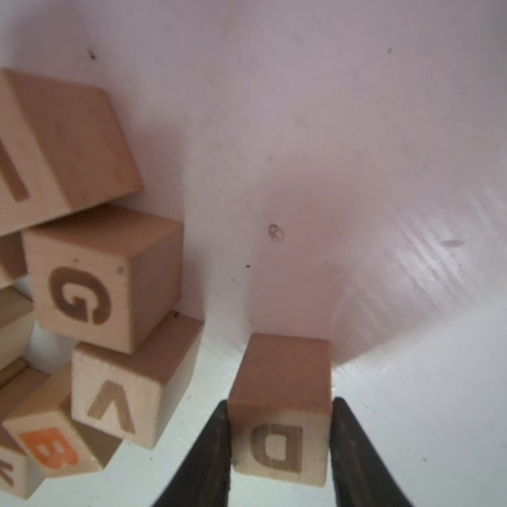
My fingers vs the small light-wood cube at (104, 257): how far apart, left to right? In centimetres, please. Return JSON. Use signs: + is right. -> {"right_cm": -4.7}
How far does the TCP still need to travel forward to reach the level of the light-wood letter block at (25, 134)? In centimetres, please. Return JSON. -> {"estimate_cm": 0.5}
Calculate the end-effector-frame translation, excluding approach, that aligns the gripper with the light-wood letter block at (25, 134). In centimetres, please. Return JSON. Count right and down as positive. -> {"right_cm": -5.9, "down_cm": -8.2}
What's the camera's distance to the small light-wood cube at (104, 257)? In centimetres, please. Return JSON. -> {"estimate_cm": 7.2}
